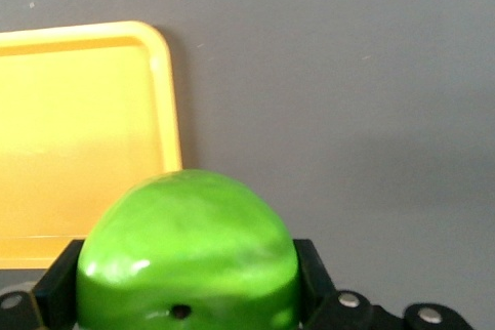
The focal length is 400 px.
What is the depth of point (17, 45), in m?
0.396
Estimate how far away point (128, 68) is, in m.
0.416
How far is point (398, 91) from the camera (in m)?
0.400
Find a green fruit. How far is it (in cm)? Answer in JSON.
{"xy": [187, 276], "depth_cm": 12.1}
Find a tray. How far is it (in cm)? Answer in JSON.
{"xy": [165, 91], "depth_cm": 39.1}
